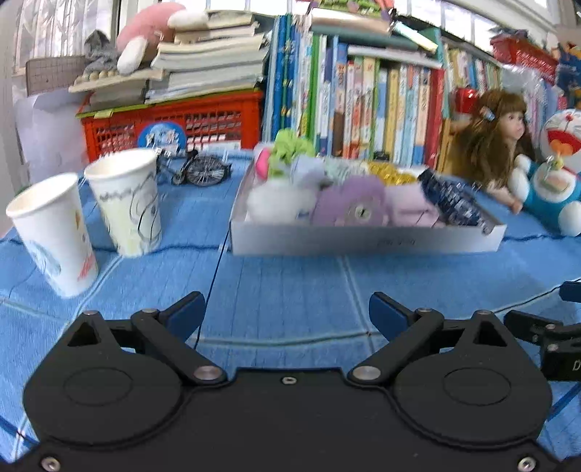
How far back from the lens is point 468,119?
I'd say 0.438 metres.

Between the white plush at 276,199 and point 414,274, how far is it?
approx 0.149 metres

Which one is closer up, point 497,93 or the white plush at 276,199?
Looks like the white plush at 276,199.

